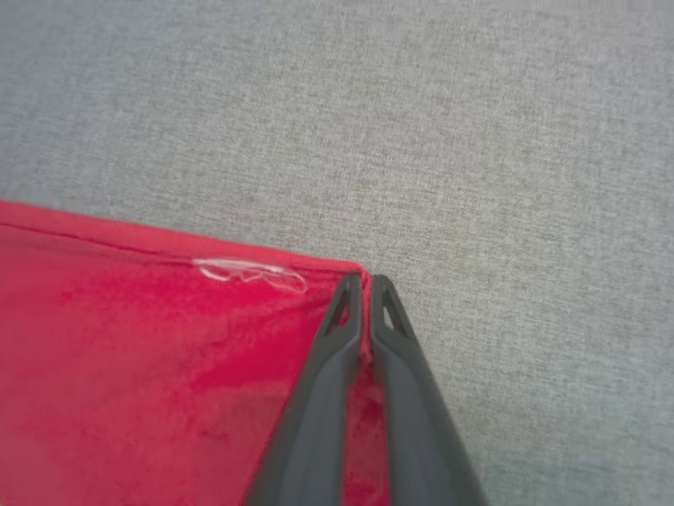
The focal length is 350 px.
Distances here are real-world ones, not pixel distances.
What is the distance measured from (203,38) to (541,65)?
0.147 metres

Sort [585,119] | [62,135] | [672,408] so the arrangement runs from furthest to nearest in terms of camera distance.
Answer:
[62,135] → [585,119] → [672,408]

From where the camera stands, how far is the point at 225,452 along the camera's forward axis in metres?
0.116

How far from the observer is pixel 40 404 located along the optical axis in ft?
0.415

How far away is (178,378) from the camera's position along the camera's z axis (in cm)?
12.2

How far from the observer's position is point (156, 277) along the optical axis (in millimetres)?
128

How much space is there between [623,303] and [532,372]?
4.2 cm

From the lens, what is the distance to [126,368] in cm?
12.5

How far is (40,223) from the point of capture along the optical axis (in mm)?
138

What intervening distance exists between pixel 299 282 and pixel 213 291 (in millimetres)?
31

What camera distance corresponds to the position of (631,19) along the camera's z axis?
0.140 metres

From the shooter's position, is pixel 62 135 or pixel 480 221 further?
pixel 62 135

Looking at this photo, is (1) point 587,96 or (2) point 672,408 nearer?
(2) point 672,408

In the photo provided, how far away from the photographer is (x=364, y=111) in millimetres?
139

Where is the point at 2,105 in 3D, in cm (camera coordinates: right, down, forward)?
(-15.5, -6.8, 15.8)

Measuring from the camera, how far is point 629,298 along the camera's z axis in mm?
116

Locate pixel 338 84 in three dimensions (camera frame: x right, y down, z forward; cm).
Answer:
(0.1, -7.0, 14.3)

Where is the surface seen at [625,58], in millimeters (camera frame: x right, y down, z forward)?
(122, -83, 135)

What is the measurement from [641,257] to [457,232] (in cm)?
6.7

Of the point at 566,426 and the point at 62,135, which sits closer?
the point at 566,426

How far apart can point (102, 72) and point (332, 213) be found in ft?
0.412

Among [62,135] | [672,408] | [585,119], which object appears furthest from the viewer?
[62,135]

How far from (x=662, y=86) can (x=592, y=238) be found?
0.251ft
